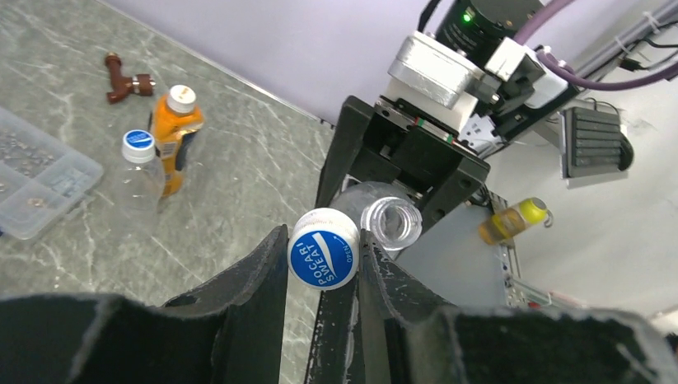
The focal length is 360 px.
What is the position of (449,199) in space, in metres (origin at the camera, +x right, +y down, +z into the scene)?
(0.078, 0.006, 0.251)

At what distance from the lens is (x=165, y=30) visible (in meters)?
0.796

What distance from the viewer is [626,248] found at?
1540 mm

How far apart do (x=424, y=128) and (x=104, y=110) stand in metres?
0.593

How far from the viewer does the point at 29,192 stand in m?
0.454

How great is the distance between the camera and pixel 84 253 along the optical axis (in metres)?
0.483

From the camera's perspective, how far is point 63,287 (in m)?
0.452

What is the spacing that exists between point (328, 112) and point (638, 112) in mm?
892

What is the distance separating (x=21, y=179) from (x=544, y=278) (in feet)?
6.776

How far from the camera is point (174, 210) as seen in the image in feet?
1.893

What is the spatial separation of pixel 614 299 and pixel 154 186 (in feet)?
7.685

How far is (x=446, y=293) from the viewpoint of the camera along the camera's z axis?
2.602 feet

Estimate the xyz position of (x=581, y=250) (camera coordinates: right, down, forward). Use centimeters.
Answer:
(109.9, 26.3, 158.7)

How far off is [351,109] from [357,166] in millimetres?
76

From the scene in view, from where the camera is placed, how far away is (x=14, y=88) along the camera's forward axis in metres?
0.549

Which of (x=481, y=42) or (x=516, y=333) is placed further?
(x=481, y=42)

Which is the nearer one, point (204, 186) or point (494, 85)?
point (494, 85)

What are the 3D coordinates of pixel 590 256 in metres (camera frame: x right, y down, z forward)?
(1.168, 0.300, 1.625)

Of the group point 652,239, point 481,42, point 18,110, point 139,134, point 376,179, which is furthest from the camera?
point 652,239

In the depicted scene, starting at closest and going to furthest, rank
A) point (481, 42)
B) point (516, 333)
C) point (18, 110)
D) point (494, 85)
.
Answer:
1. point (516, 333)
2. point (494, 85)
3. point (481, 42)
4. point (18, 110)

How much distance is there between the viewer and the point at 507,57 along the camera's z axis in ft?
0.638

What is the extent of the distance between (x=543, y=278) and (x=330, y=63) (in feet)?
5.433

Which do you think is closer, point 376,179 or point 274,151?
point 376,179
